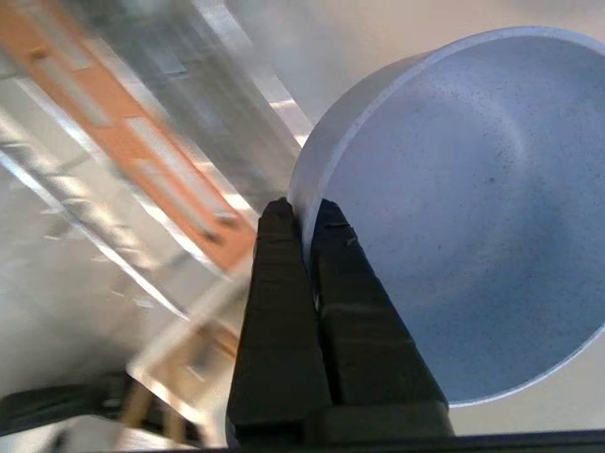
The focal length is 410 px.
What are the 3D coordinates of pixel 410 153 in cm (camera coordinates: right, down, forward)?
(4.1, -2.8, 16.1)

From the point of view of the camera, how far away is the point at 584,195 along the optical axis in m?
0.154

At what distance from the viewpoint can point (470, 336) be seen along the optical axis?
167 mm

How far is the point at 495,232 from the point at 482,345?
46mm

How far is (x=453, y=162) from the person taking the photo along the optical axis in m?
0.164

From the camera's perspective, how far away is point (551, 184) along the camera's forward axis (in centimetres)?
16.0

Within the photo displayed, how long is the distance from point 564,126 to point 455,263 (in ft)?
0.208

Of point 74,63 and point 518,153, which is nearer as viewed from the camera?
point 518,153

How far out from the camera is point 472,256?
0.175 meters

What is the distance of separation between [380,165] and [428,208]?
2.7cm

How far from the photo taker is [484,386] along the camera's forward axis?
0.502 feet

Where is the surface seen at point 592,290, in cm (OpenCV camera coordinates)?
(10.2, 2.3, 15.2)

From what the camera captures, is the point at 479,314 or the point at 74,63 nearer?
the point at 479,314

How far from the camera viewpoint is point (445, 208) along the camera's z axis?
170 millimetres

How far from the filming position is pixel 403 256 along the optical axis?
0.572ft

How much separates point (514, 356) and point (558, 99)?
0.303ft

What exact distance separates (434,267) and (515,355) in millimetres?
44

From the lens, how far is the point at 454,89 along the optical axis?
0.486ft

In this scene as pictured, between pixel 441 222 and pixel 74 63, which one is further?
pixel 74 63

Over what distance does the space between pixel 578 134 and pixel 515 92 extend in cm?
2.6

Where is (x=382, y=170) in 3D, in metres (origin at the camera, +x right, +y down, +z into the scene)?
(0.031, -0.022, 0.164)
